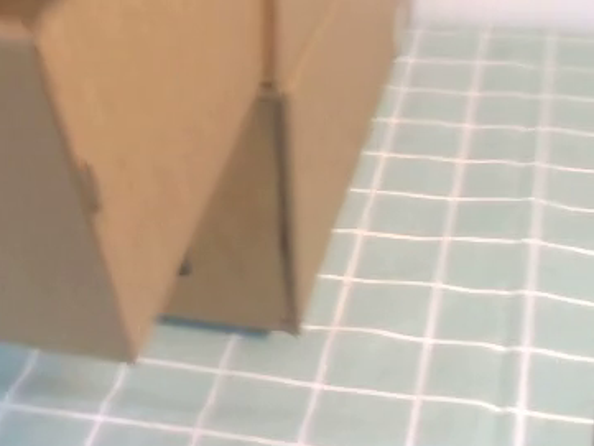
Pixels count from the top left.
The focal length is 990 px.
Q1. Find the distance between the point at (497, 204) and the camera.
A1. Maybe 573 mm.

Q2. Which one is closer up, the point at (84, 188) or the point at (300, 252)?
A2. The point at (84, 188) is nearer the lens.

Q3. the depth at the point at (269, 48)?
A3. Close to 398 mm.

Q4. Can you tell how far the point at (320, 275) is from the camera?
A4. Roughly 532 mm.

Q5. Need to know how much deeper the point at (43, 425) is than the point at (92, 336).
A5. By about 159 mm.

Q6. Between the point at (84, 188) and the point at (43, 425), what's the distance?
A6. About 241 mm apart.

